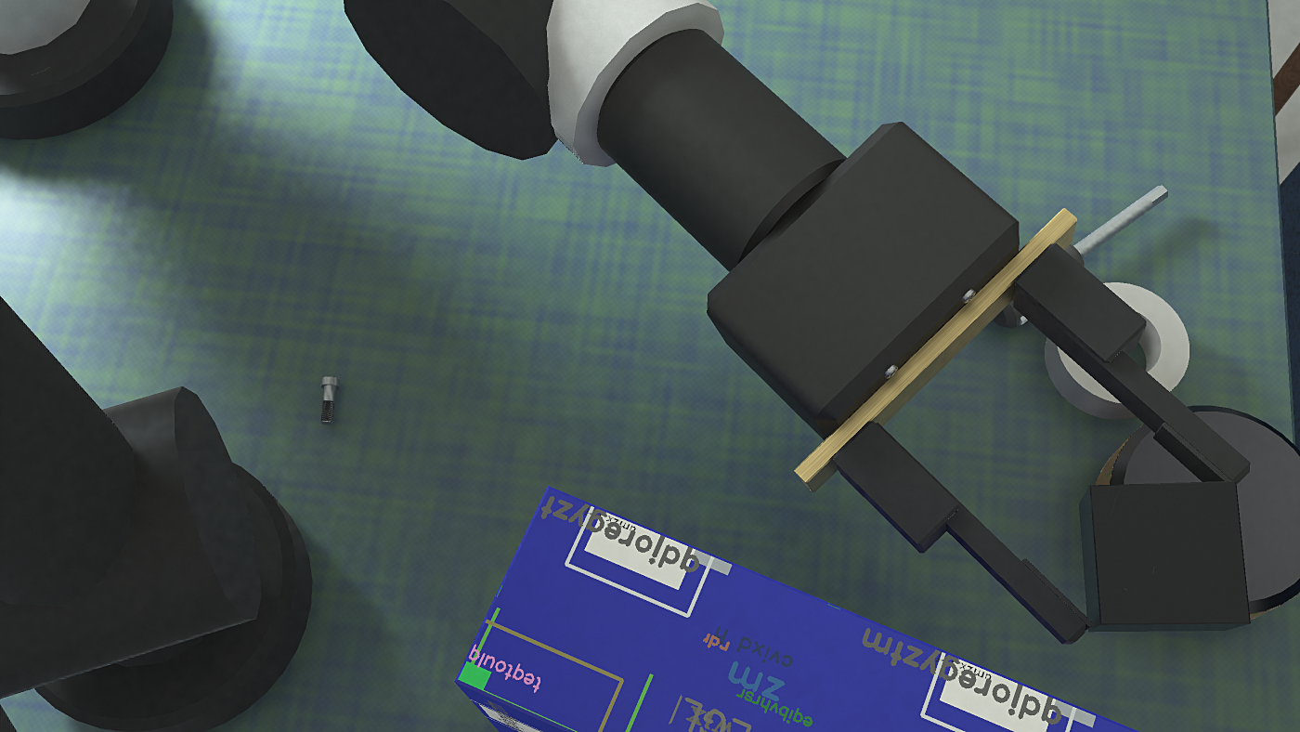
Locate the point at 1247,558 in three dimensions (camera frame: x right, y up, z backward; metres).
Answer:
(0.229, -0.074, -0.523)

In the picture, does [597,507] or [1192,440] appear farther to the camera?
[1192,440]

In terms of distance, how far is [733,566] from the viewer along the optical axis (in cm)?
35.6

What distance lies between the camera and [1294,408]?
4.189ft

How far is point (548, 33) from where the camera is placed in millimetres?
467

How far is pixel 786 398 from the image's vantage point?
0.456 metres

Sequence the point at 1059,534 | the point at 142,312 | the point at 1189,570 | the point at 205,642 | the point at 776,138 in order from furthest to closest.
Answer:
the point at 142,312, the point at 1059,534, the point at 205,642, the point at 776,138, the point at 1189,570

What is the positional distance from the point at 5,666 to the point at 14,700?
0.120 meters

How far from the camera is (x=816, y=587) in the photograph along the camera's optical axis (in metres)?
0.556

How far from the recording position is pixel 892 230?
0.431 m

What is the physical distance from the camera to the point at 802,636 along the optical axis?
1.144 ft

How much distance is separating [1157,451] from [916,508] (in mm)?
168

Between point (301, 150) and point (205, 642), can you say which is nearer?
point (205, 642)

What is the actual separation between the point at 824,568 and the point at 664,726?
0.229 m

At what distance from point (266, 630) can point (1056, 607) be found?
289 millimetres

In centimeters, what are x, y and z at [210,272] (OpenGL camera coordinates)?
(-19.7, 4.2, -61.2)

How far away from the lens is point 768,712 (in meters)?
0.342

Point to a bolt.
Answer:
(329,398)
